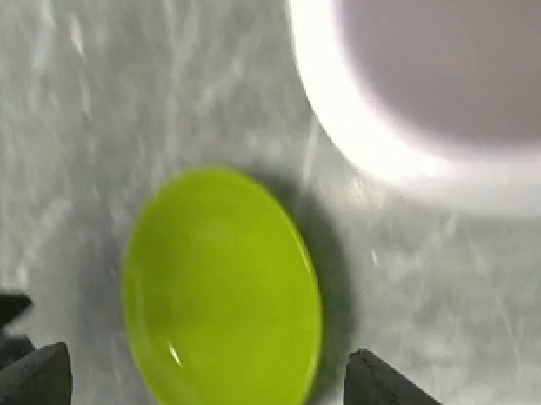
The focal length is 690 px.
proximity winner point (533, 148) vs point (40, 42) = point (533, 148)
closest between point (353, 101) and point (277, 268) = point (353, 101)
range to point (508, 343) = 10.9 in
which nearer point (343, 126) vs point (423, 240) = point (343, 126)
